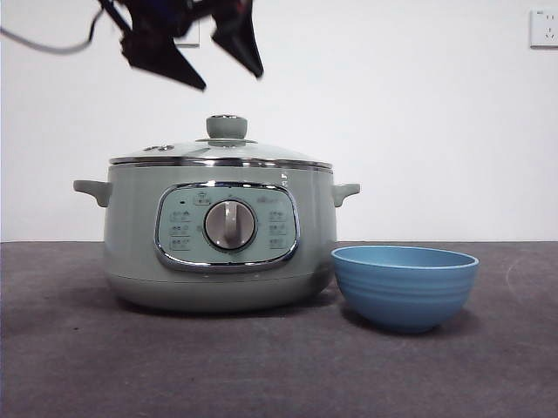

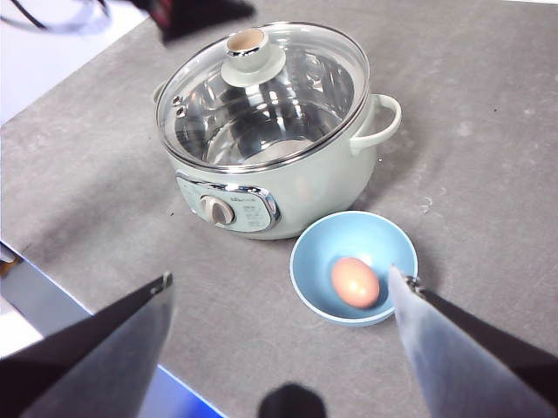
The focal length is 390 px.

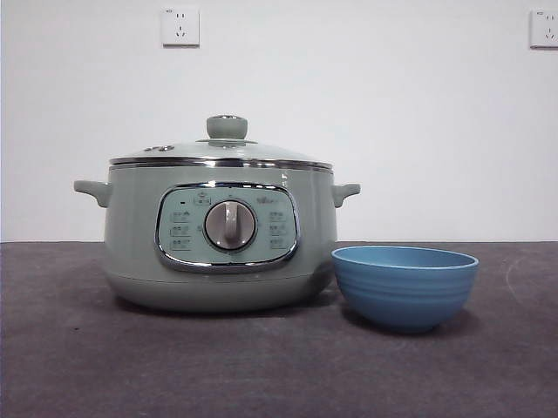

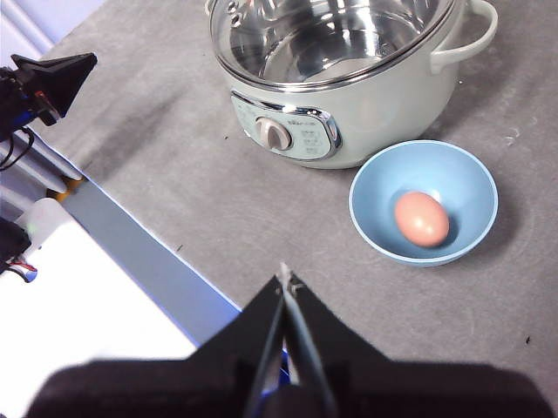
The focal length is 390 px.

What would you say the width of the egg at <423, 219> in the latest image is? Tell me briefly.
Around 5.5cm across.
